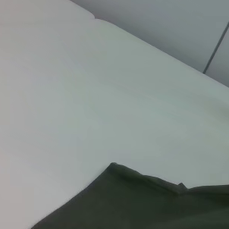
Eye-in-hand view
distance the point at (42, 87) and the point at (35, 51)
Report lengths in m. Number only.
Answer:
0.095
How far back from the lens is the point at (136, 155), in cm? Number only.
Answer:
42.4
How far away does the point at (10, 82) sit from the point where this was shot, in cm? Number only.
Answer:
45.7
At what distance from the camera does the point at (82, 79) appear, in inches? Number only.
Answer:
21.1
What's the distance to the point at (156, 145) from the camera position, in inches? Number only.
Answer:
18.2
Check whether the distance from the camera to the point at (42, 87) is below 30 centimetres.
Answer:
Nope
